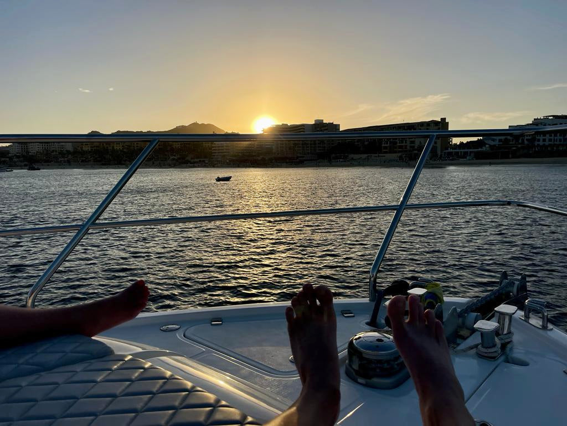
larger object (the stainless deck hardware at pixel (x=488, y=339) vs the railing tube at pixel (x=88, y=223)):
The railing tube.
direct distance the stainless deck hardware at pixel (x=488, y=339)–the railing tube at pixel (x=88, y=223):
1.34 m.
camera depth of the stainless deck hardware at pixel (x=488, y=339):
1.73 m.
